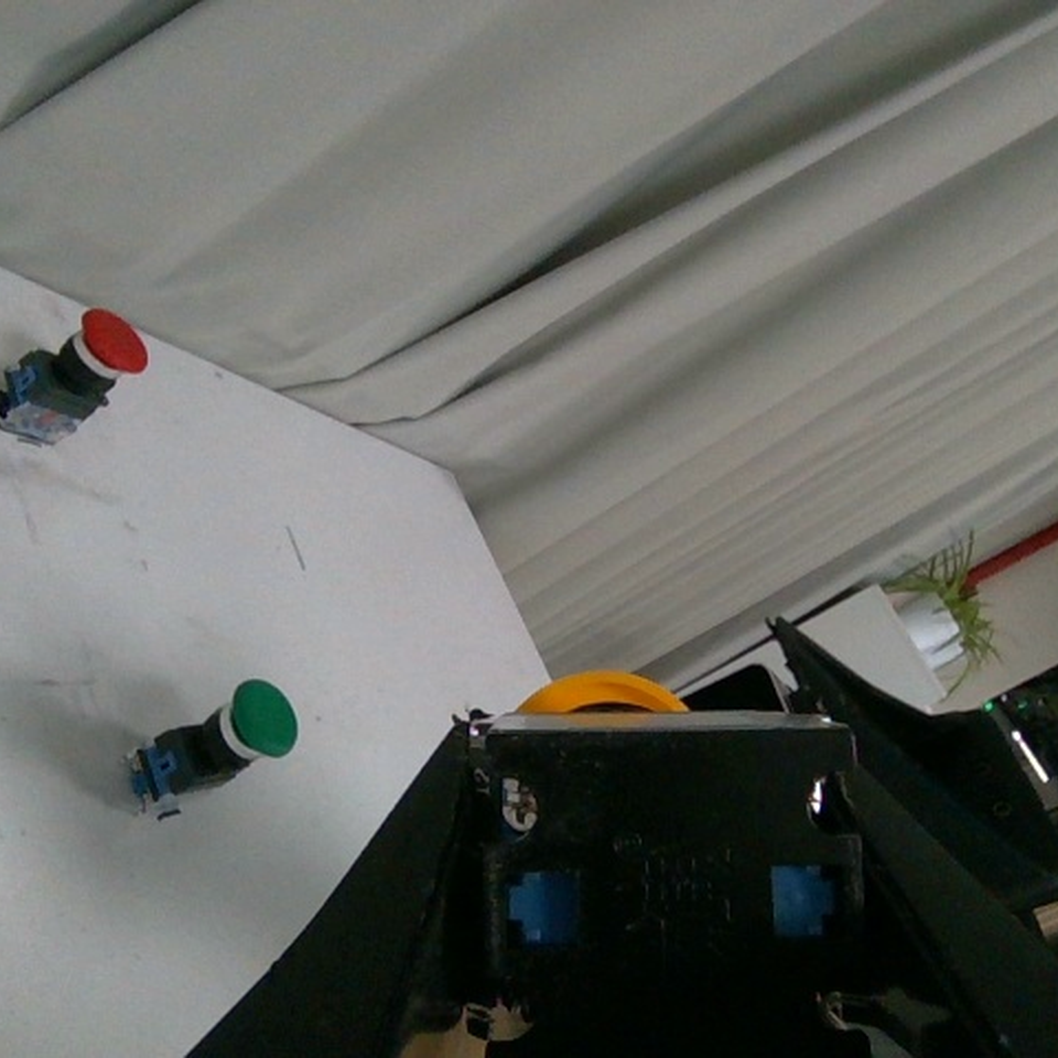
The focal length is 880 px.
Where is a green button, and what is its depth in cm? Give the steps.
Pixel: (267, 726)
Opposite edges: (245, 682), (281, 755)
Apparent size = sqrt((281 - 245)^2 + (755 - 682)^2) = 81 px
Physical size: about 3.7 cm
Depth = focal length * physical size / apparent size = 880 * 3.7 / 81 = 40.2 cm
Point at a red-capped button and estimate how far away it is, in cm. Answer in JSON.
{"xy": [109, 336], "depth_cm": 44.8}
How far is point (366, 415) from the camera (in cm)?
83.5
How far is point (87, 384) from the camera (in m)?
0.45
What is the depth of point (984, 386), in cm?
132.5
